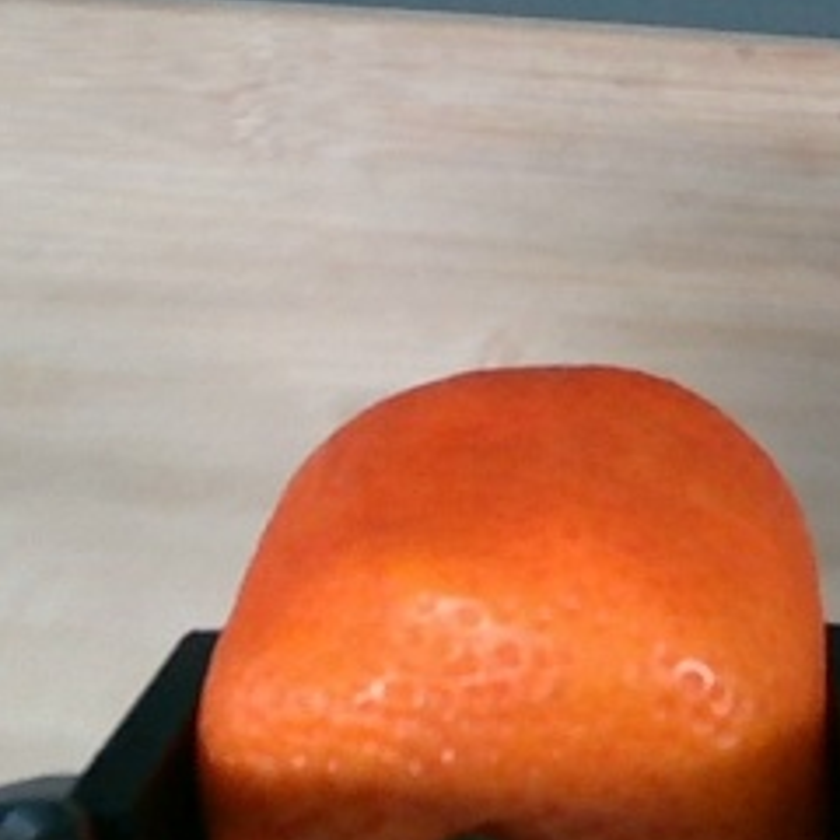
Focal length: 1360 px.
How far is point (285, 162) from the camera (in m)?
0.317
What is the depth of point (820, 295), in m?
0.321
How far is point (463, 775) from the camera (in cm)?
12.1
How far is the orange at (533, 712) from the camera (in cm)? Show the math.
Physical size ≈ 6.0 cm
Edges: (201, 712), (824, 712)
Size in pixels = 824 - 201 = 623 px
Depth = focal length * physical size / size in pixels = 1360 * 6.0 / 623 = 13.1 cm
